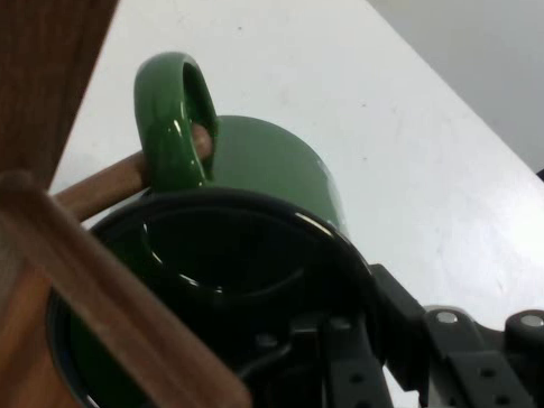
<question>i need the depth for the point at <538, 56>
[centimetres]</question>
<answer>90.7</answer>
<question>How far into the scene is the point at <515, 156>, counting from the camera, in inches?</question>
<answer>22.2</answer>
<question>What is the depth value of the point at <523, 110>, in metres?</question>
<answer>0.974</answer>
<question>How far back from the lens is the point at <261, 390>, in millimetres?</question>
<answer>140</answer>
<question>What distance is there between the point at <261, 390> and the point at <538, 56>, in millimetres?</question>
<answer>874</answer>
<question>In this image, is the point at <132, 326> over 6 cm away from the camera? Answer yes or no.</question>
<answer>Yes.</answer>
